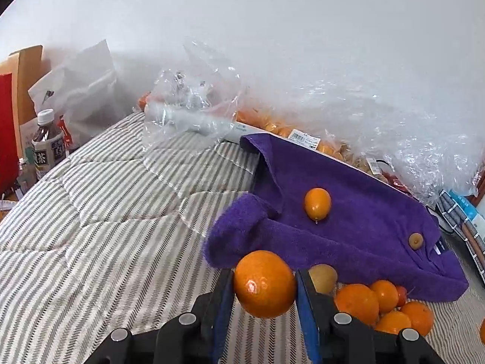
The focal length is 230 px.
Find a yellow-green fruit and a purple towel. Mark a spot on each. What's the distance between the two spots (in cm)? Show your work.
Yellow-green fruit: pixel (323, 278), depth ≈ 17.6 cm
Purple towel: pixel (361, 234), depth ≈ 27.4 cm
Gap across the image ≈ 8.1 cm
Depth gap = 27.4 - 17.6 = 9.8 cm
Straight-line distance = √(gap across the image² + depth gap²) = √(8.1² + 9.8²) = 12.7 cm
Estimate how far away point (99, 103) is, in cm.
33.4
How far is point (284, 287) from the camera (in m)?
0.104
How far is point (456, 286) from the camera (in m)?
0.211
